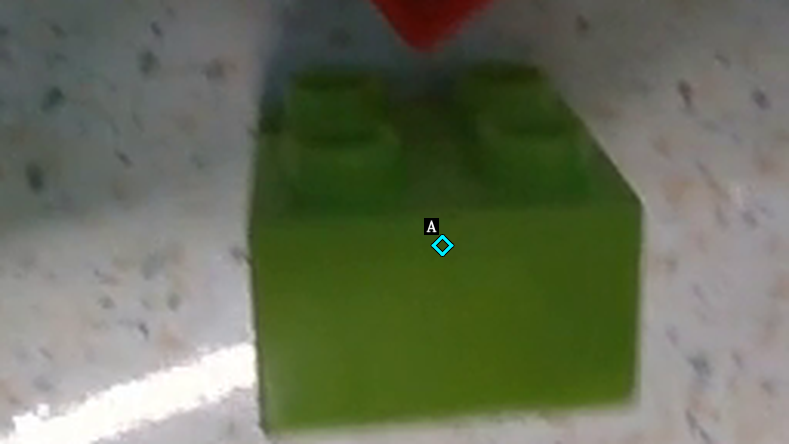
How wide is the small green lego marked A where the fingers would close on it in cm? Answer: 3.1 cm
